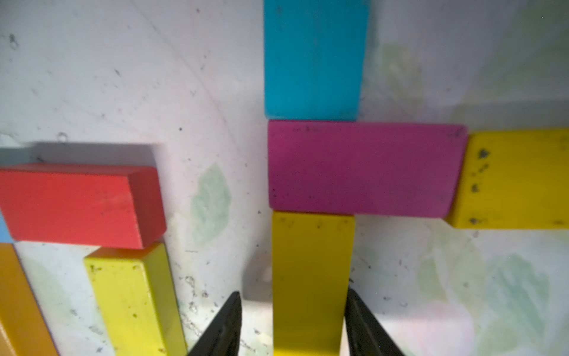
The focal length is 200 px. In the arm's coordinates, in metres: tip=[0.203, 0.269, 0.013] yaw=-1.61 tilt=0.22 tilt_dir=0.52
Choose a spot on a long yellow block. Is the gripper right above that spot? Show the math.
Long yellow block: pixel (312, 271)
Spot straight below the gripper: (287, 296)
Offset right in the picture ≈ 0.011 m
Offset up in the picture ≈ 0.024 m
Picture right, in the arm's axes = (cos(yaw), sin(yaw)) = (cos(-1.61), sin(-1.61)) = (-0.039, -0.999)
Picture up, in the arm's axes = (-sin(yaw), cos(yaw)) = (0.999, -0.039)
Move = offset right × picture right + offset up × picture up = 0.011 × (-0.039, -0.999) + 0.024 × (0.999, -0.039) = (0.024, -0.012) m
Goal = tip + move = (0.203, 0.269) + (0.024, -0.012) = (0.227, 0.257) m
Length of the move = √(0.024² + (-0.012)²) = 0.027 m
Lined up (within 0.02 m)? 0.027 ≥ 0.02, so no
